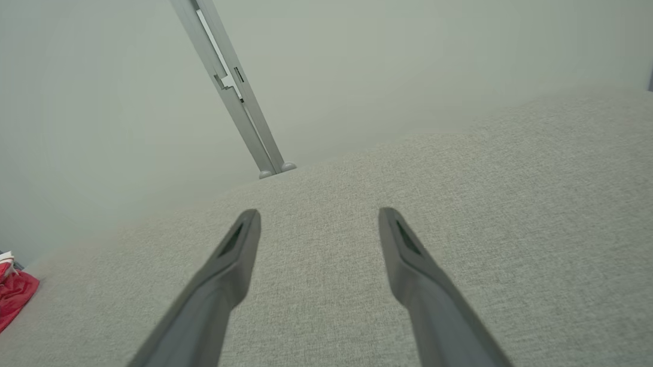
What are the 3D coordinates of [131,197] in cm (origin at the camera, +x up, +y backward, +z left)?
(-4.2, -82.0, 56.9)

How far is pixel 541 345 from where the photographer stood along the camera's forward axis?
16.5 centimetres

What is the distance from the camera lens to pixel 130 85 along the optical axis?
0.67m

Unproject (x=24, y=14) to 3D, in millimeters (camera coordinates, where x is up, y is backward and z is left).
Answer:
(367, -574, 649)

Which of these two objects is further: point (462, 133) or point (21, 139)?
point (21, 139)

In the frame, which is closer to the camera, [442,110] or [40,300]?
[40,300]

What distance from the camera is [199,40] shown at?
63.2 centimetres

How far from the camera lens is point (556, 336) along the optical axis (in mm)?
166

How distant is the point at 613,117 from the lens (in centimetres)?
32.3

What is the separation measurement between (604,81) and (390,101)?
1.673 ft

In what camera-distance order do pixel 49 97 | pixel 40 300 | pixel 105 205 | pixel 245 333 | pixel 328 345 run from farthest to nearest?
pixel 105 205
pixel 49 97
pixel 40 300
pixel 245 333
pixel 328 345

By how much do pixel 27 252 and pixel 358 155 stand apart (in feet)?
3.88

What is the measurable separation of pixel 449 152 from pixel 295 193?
192 mm

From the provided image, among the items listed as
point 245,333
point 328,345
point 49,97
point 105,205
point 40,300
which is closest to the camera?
point 328,345

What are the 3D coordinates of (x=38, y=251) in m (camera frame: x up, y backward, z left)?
(-0.225, -0.893, 0.961)

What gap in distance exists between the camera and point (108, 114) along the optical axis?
0.70 m

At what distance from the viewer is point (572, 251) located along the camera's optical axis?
205 millimetres

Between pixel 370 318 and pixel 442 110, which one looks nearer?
pixel 370 318

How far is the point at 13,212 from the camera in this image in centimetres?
81.2

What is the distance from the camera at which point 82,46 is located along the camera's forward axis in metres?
0.62

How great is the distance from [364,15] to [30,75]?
77.9cm

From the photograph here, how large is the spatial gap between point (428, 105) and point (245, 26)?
45.5cm

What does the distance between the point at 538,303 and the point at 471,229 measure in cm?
7.2
